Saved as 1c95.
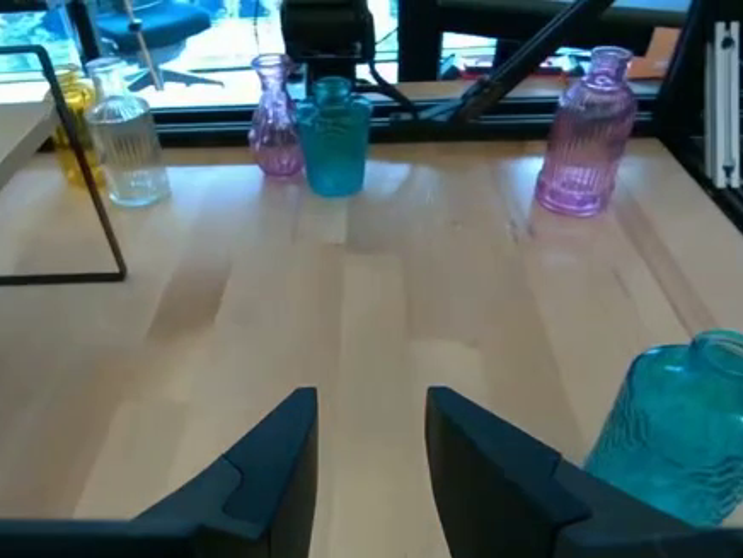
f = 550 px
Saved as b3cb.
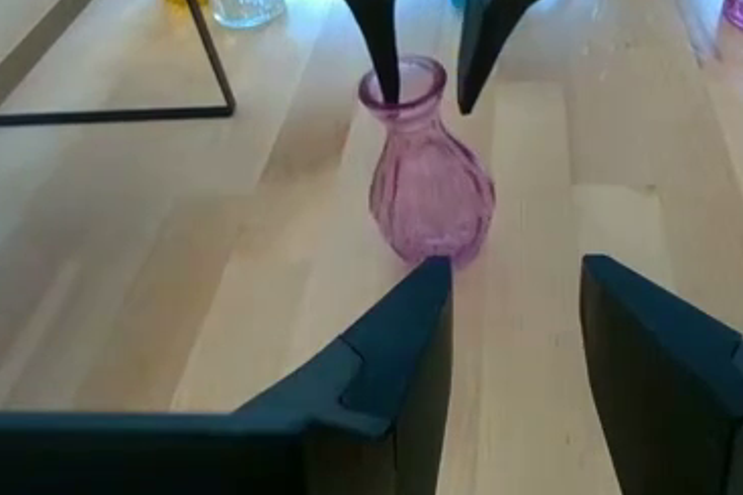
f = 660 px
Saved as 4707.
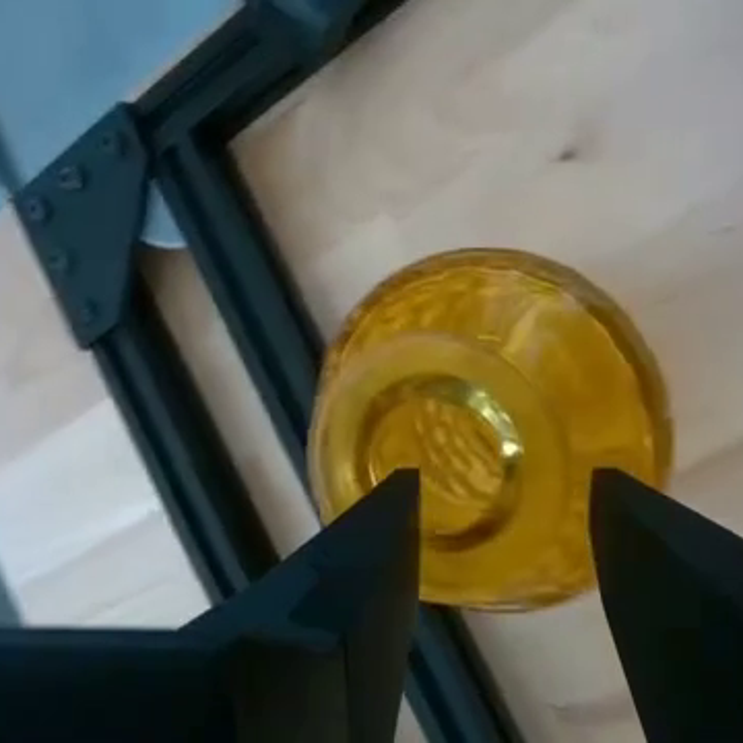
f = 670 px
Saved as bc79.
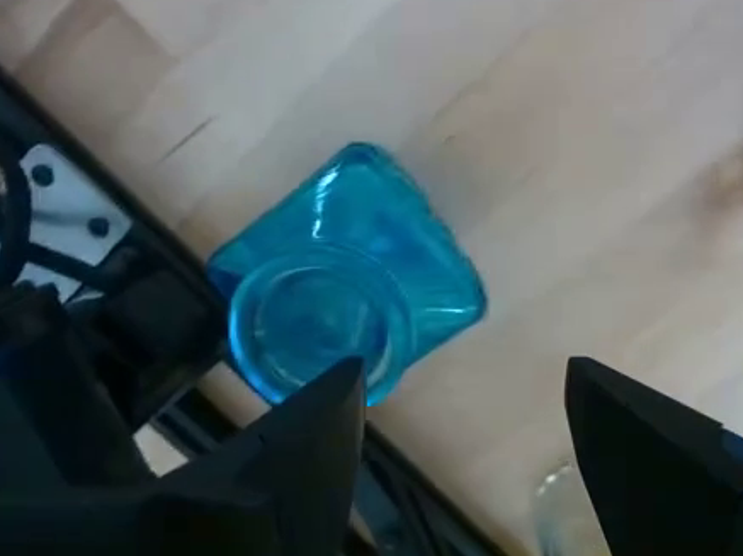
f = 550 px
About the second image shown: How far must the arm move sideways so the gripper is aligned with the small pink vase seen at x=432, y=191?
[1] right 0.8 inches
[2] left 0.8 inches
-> 2
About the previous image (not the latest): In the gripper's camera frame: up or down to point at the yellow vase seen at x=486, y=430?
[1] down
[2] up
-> 2
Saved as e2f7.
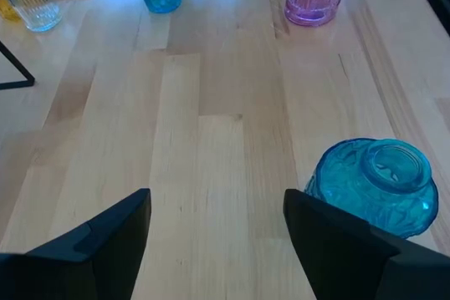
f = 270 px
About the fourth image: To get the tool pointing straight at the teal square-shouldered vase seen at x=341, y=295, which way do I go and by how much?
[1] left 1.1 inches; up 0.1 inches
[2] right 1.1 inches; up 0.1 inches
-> 1
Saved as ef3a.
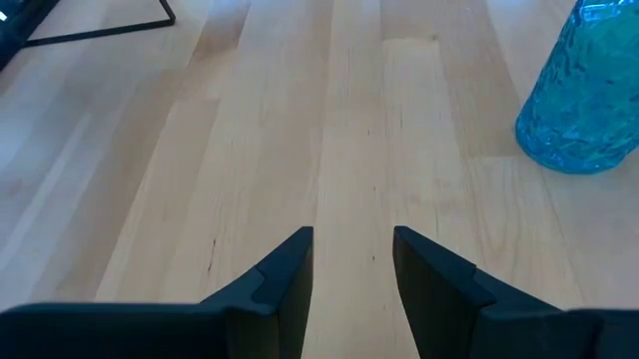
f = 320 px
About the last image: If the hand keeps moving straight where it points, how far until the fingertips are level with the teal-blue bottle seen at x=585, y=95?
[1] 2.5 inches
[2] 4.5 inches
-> 1
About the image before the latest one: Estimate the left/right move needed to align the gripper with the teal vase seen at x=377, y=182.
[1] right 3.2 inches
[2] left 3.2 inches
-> 1
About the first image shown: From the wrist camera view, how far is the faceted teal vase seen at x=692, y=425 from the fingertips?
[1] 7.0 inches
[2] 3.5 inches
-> 1
